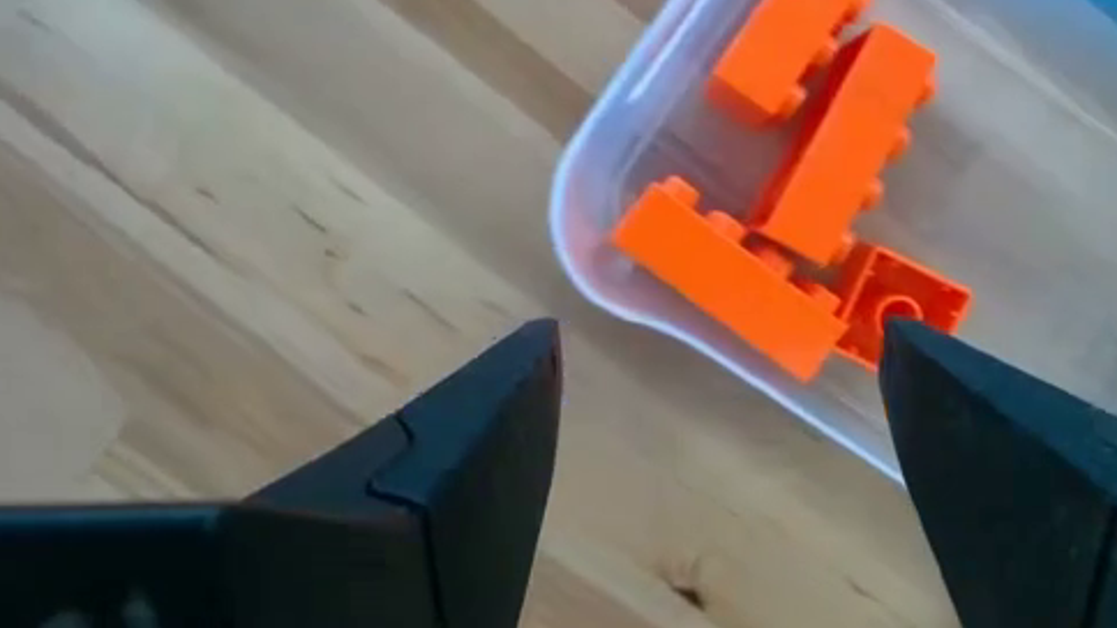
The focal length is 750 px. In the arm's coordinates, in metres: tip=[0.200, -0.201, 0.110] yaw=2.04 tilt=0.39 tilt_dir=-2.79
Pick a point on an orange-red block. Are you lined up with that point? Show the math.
Orange-red block: at (728, 275)
Where the gripper would land: (681, 302)
Error right in the image ≈ 0.013 m
Error up in the image ≈ 0.007 m
Image right, in the arm's axes = (cos(yaw), sin(yaw)) = (cos(2.04), sin(2.04)) = (-0.452, 0.892)
Image up, in the arm's axes = (-sin(yaw), cos(yaw)) = (-0.892, -0.452)
Move = error right × image right + error up × image up = 0.013 × (-0.452, 0.892) + 0.007 × (-0.892, -0.452) = (-0.012, 0.008) m
Target = tip + move = (0.200, -0.201) + (-0.012, 0.008) = (0.188, -0.193) m
Distance to move = √((-0.012)² + 0.008²) = 0.014 m
Lined up (within 0.02 m)? 0.014 < 0.02, so yes
